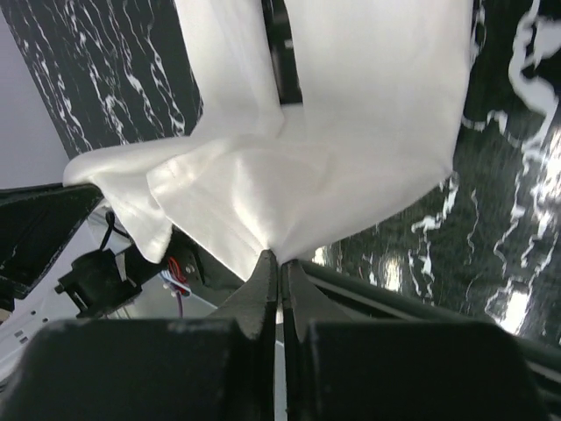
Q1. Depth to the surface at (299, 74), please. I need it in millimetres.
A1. Approximately 258 mm.

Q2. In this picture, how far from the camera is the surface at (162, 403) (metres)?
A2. It's about 0.030 m away.

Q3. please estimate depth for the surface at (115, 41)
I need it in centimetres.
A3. 38.5 cm.

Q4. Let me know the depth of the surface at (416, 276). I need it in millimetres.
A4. It's roughly 284 mm from the lens.

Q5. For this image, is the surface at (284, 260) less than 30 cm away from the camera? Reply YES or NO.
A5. YES.

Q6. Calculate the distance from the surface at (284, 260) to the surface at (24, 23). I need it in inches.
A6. 24.0 in or so.

